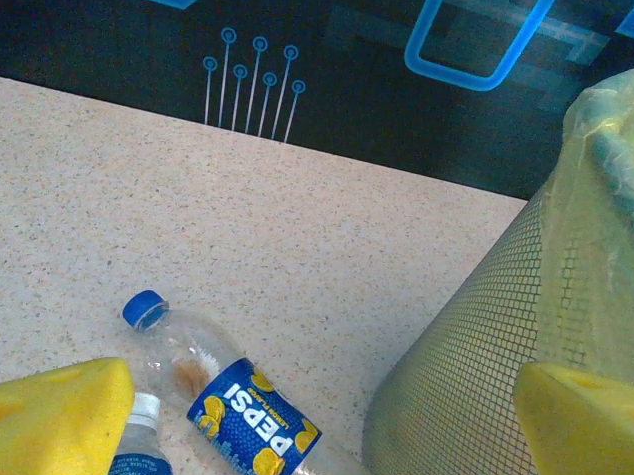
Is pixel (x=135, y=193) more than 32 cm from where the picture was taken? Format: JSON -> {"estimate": true}
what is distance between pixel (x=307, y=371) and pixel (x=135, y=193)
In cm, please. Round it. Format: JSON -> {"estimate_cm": 26}
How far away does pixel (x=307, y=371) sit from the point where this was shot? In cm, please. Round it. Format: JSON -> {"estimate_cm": 34}
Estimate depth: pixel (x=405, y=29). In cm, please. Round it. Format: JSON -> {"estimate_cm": 44}
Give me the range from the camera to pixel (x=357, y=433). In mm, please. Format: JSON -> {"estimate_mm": 321}
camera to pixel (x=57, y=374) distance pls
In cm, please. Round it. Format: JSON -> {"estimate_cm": 8}
